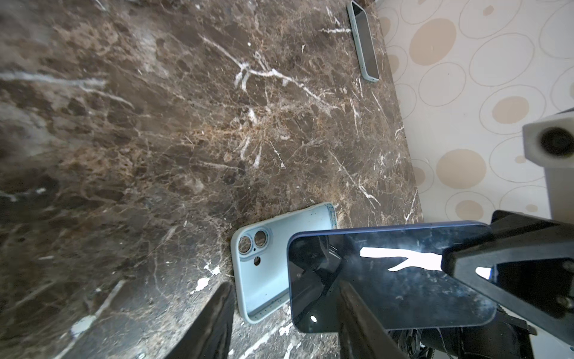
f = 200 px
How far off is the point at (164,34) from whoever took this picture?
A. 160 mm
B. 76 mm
A
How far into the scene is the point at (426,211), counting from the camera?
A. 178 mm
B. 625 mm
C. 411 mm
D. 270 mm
B
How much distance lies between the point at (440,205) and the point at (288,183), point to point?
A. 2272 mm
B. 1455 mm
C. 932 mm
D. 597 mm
D
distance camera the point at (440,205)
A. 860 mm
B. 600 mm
B
